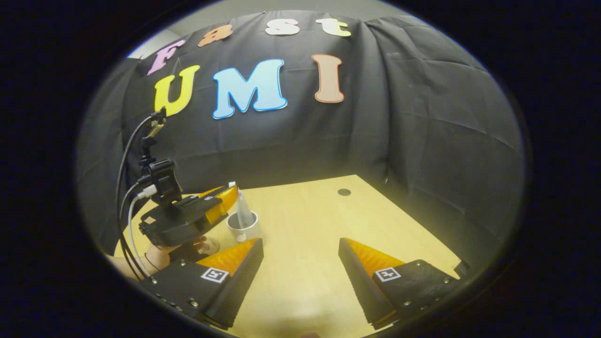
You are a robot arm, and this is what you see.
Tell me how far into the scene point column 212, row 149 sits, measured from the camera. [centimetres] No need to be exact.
62 centimetres
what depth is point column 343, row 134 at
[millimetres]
682 millimetres
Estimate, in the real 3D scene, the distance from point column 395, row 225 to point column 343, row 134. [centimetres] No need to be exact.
51 centimetres
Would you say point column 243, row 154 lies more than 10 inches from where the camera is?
yes
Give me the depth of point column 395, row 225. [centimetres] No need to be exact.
34 centimetres
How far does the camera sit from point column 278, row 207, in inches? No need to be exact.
19 inches
